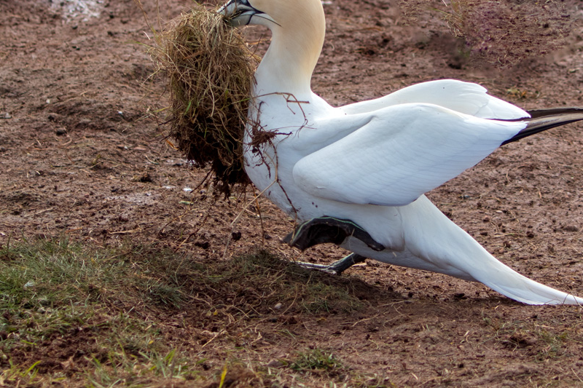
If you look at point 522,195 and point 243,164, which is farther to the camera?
point 522,195

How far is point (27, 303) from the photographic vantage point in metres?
7.17

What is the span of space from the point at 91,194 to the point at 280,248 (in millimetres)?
1445

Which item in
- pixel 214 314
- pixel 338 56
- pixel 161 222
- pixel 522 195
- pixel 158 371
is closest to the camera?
pixel 158 371

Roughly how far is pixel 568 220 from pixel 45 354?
509cm

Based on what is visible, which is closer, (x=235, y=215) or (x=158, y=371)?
(x=158, y=371)

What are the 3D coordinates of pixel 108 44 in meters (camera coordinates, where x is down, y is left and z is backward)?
(-1.38, 1.69, -15.05)

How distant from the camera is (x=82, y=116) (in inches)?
481

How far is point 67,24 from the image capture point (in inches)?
633

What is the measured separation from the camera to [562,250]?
9.96 meters

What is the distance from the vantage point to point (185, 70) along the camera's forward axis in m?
8.36

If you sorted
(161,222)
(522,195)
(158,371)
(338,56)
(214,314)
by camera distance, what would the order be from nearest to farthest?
(158,371)
(214,314)
(161,222)
(522,195)
(338,56)

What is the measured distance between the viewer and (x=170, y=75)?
8481 millimetres

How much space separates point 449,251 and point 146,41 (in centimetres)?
765

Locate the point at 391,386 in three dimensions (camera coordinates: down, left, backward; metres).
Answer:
(0.74, -0.39, -6.26)

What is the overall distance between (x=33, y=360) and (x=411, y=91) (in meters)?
2.75

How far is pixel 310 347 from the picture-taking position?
6924 mm

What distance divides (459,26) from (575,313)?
15.6ft

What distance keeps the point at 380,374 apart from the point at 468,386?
0.35 m

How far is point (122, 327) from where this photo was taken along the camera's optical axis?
6.92m

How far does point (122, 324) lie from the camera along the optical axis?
6986mm

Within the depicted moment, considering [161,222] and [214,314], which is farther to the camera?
[161,222]

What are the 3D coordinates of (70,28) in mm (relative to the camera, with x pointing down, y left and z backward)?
(-1625, 2163, -15925)
